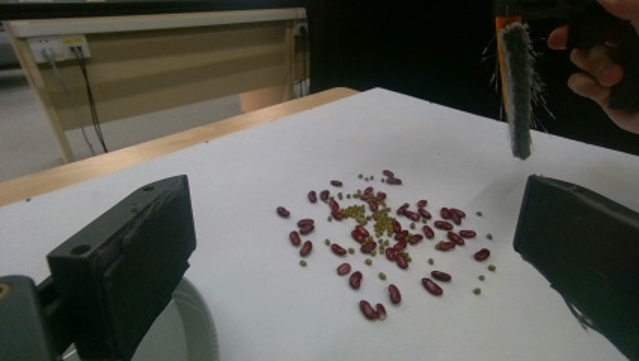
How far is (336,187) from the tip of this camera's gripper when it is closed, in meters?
0.248

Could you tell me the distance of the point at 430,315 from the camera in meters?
0.224

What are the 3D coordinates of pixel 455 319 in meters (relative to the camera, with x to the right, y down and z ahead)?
(0.094, 0.096, 0.221)

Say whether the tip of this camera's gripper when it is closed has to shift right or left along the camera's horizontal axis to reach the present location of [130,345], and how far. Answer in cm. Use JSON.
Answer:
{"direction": "left", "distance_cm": 4.7}

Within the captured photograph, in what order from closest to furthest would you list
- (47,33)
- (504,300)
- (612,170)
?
(504,300) → (612,170) → (47,33)

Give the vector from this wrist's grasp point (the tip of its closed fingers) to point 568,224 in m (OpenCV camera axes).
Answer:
(0.048, 0.004, -0.037)

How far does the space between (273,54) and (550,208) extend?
176.1 cm

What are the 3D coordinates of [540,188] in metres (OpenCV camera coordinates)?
(0.057, 0.002, 0.083)

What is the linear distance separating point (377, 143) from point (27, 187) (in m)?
0.428

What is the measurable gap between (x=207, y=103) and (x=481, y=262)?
5.044 feet

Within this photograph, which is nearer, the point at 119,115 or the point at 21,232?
the point at 21,232

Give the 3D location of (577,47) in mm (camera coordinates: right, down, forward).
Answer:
(235, -120, 293)

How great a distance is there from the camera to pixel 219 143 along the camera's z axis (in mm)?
447

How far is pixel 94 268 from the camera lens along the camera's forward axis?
5.4 cm

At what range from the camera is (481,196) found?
1.152 ft

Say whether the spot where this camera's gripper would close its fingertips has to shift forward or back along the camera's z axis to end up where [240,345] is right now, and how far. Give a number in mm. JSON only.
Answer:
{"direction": "forward", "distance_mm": 90}

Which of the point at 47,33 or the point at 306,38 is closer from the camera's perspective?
the point at 47,33

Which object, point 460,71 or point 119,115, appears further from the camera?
point 119,115

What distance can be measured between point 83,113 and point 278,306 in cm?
144.7

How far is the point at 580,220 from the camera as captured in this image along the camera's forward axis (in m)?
0.072

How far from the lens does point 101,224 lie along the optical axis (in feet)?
0.211

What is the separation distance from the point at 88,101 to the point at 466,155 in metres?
1.430

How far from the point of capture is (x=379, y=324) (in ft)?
0.711

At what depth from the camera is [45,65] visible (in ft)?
3.863

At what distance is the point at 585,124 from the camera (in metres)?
0.654

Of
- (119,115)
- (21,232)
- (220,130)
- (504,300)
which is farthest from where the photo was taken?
(119,115)

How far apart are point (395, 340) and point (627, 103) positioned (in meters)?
0.280
